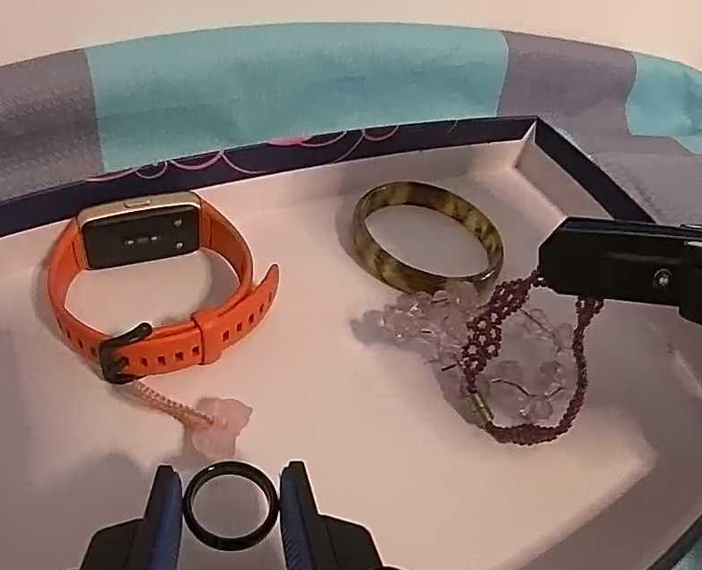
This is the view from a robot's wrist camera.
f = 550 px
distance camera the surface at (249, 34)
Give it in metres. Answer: 0.254
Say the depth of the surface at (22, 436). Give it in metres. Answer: 0.129
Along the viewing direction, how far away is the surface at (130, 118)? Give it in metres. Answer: 0.236
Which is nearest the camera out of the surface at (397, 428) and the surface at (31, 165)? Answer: surface at (397, 428)
